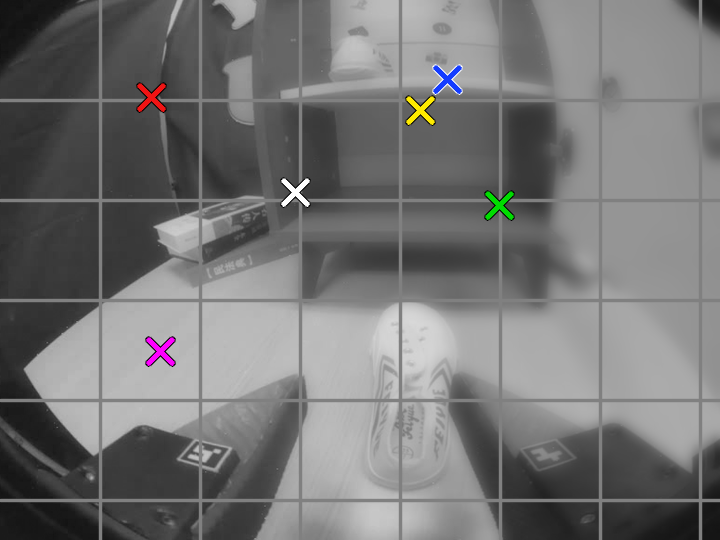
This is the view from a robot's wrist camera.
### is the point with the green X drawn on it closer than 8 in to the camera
no

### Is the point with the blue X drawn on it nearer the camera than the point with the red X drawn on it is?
yes

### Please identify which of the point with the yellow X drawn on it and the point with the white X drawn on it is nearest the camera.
That would be the point with the white X drawn on it.

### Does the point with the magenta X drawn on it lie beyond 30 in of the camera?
no

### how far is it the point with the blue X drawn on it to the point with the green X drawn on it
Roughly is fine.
My estimate is 8 in.

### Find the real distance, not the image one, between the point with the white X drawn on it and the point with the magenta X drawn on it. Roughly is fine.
It comes to 12 in.

